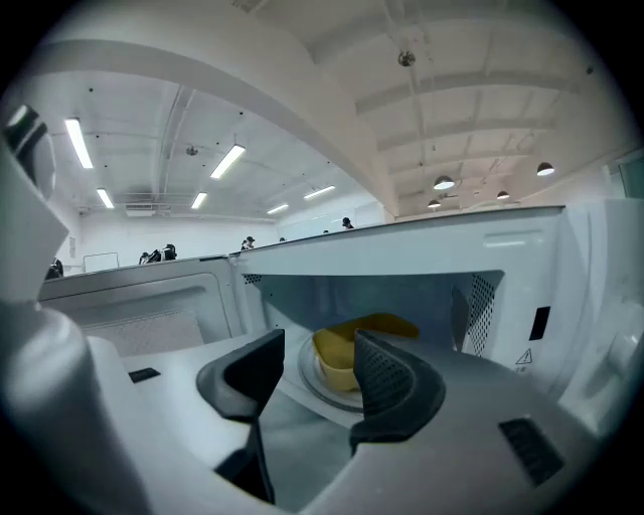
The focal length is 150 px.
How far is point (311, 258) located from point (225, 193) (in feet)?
21.666

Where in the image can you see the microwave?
(523, 272)

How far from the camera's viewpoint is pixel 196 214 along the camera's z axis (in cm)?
466.6

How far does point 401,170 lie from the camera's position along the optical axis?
454.5 centimetres

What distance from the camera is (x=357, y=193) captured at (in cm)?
549.7

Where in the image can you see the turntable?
(311, 382)

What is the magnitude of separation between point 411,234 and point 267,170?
527.7 centimetres

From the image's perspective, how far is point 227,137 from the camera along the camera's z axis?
2518 mm

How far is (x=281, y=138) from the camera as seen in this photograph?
3.053 m

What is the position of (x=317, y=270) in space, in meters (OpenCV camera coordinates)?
(-0.002, 0.013, 0.127)

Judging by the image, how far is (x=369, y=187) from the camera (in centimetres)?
307.1

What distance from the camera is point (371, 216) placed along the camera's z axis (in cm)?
543.1

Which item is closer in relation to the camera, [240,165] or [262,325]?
[262,325]

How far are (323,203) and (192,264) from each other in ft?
20.975

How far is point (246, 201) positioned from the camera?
6.130 metres

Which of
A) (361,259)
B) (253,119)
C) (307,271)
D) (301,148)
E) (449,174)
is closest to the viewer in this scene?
(361,259)

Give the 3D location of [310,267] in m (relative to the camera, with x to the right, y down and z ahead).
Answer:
(-0.009, 0.011, 0.131)

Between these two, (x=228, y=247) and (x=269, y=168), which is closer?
(x=269, y=168)

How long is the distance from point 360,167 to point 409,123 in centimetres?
220.2
